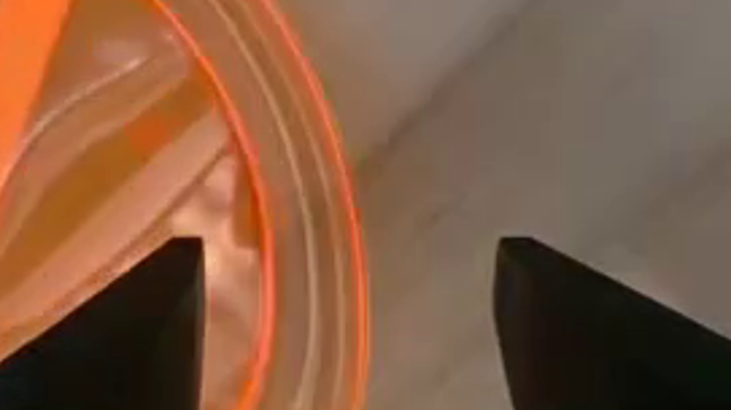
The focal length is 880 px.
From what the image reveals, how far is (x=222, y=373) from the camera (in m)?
0.154

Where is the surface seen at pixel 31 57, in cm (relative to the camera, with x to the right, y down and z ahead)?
(-6.0, -2.6, 14.9)

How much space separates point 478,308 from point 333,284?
24mm

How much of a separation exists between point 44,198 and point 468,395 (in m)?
0.081

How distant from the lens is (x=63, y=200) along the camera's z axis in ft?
0.502

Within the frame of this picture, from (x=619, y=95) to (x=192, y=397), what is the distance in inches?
3.07

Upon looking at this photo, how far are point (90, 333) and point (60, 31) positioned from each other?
87 millimetres

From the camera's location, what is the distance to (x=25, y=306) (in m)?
0.159

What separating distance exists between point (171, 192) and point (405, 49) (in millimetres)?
47

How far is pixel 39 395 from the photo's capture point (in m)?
0.065

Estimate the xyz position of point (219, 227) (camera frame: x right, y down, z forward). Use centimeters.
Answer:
(-2.5, 0.4, 14.9)

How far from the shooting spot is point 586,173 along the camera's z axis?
0.138 m

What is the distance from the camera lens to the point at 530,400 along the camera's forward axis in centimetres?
9.9

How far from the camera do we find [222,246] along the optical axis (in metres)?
0.149

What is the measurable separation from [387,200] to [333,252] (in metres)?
0.013

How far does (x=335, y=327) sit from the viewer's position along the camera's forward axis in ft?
0.496

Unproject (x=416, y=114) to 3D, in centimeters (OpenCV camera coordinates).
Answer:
(0.8, -1.5, 14.1)

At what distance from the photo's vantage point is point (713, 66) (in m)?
0.131

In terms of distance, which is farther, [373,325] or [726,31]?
[373,325]
